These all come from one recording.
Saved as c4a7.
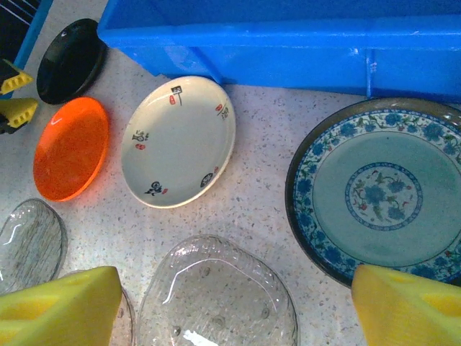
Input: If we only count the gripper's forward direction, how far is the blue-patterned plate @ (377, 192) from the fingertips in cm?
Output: ~12.4 centimeters
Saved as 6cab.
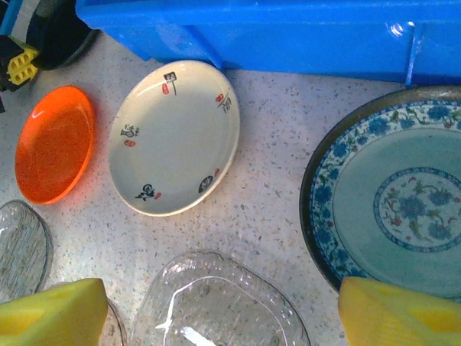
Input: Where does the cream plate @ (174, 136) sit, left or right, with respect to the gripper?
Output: left
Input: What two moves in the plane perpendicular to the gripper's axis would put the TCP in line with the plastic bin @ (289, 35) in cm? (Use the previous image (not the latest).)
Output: right: 3.5 centimeters, then up: 7.3 centimeters
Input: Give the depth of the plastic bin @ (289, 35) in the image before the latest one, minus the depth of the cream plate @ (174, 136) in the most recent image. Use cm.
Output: -11.4 centimeters
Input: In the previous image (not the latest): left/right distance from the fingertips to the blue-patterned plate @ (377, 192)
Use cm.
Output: right: 11.3 centimeters
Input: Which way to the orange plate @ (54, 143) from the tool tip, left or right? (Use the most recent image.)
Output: left
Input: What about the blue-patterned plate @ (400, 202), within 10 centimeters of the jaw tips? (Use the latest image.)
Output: no
